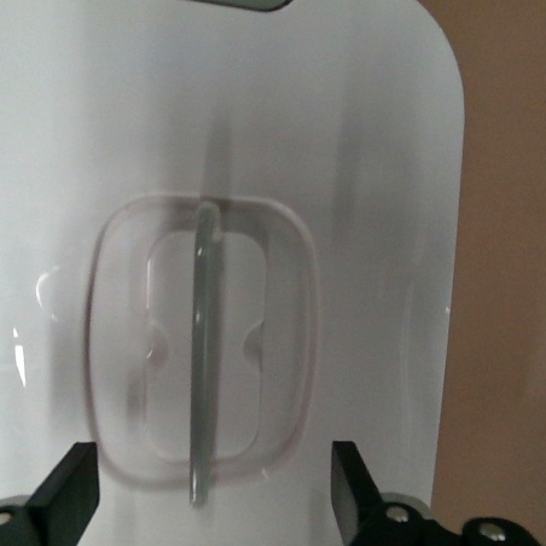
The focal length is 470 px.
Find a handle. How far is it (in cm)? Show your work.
Location: (202, 362)
Edge pixels: (201, 506), (209, 203)
Apparent span = √((209 - 201)² + (506 - 203)²) = 303 px
Physical span ≈ 15.4 cm
Depth = focal length × physical span / apparent span = 470 × 15.4 / 303 = 23.9 cm
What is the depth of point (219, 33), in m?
0.217
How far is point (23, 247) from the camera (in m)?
0.209
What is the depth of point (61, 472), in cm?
13.1
